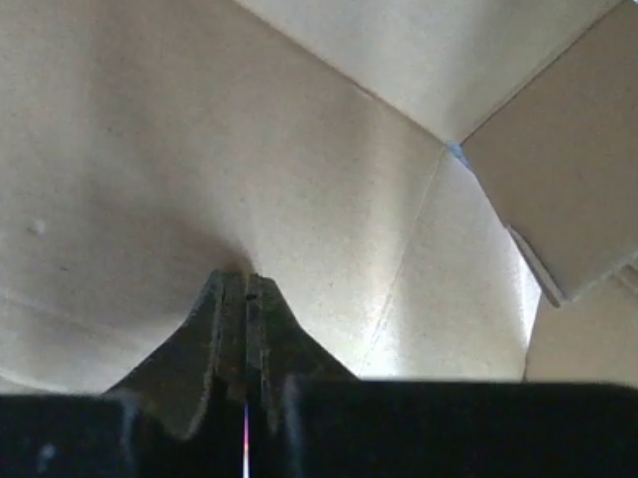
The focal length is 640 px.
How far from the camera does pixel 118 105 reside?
12.7 centimetres

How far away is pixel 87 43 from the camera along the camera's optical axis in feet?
0.40

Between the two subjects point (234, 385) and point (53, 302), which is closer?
point (234, 385)

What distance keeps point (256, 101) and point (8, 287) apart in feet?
0.21

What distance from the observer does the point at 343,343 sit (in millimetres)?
165

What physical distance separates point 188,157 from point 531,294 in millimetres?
111

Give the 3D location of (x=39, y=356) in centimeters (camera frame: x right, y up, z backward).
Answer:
(-5.7, -2.4, -12.8)

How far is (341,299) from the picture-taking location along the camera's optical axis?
0.534 ft

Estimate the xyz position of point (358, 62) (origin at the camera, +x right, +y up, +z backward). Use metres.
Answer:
(0.009, 0.042, -0.151)

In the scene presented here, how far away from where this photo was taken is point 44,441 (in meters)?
0.03

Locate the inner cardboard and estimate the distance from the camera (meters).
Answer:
[61, 95], 0.120 meters

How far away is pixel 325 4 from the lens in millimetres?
141

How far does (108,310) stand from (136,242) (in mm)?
16

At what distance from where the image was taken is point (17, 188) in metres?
0.12

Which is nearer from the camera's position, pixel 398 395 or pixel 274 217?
pixel 398 395

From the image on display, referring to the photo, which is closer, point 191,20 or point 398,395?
point 398,395

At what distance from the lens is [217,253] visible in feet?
0.47

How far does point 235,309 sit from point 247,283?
19mm
